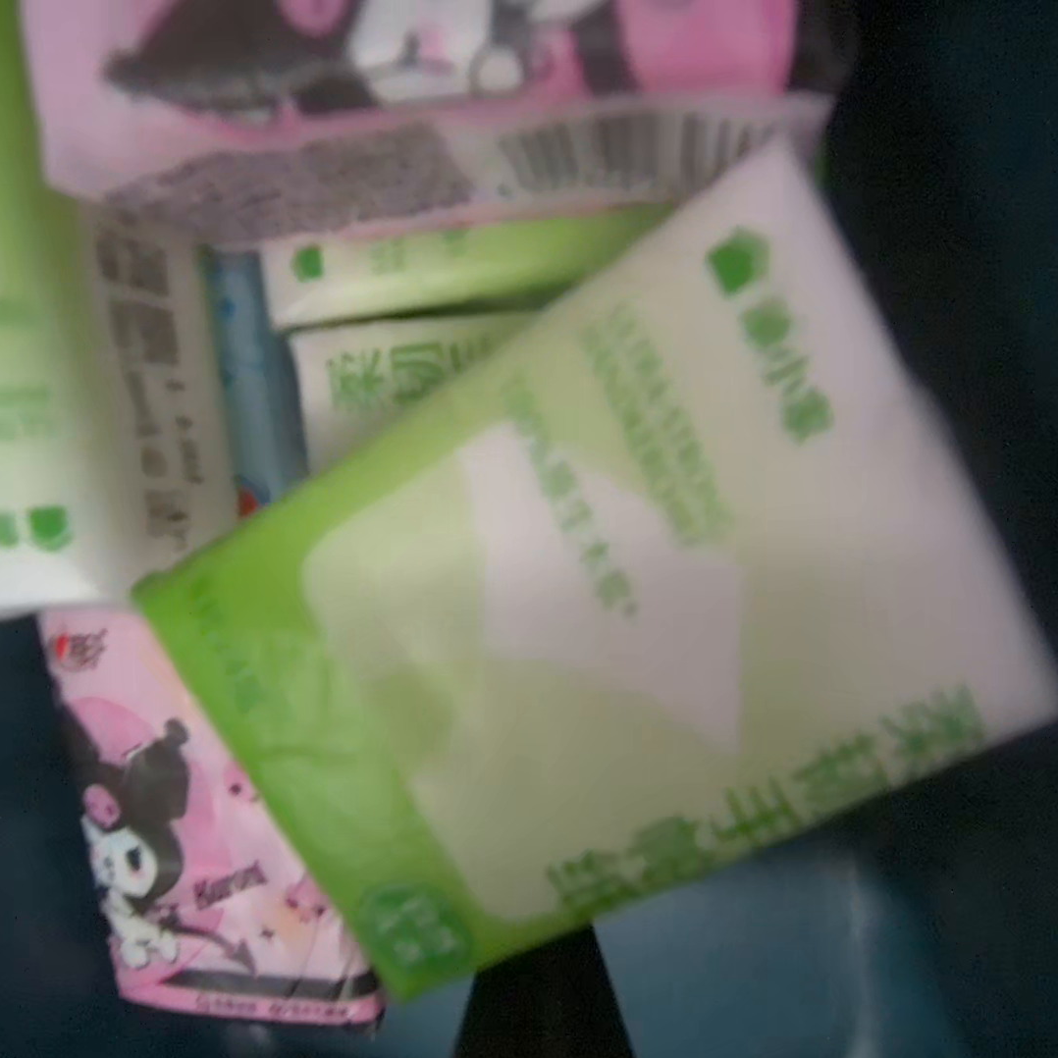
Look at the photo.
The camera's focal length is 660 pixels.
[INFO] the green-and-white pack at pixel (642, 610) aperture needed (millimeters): 45
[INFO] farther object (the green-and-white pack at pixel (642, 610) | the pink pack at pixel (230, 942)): pink pack
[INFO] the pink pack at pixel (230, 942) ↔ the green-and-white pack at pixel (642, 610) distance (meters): 0.09
